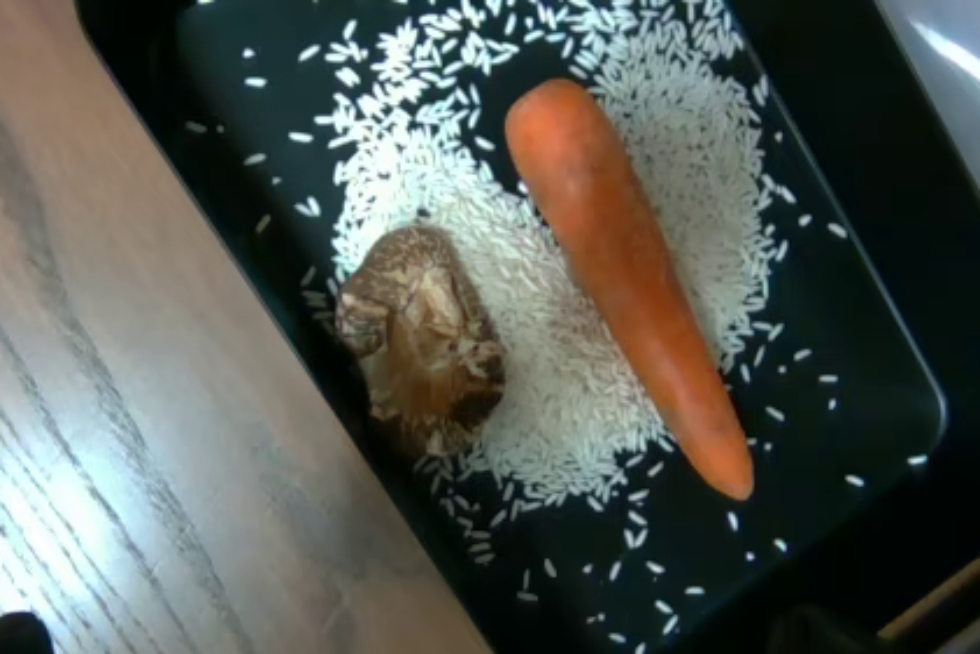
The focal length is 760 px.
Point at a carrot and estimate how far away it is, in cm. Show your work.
Pixel: (571, 157)
Opposite edges: (536, 88), (741, 498)
Size in pixels = √((741 - 536)² + (498 - 88)²) = 458 px
Real size ≈ 13.6 cm
Depth = focal length · real size / size in pixels = 760 · 13.6 / 458 = 22.6 cm
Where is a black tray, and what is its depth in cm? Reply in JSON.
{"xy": [957, 392], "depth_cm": 25.2}
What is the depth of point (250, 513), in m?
0.23
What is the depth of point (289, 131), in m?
0.22
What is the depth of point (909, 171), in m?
0.22
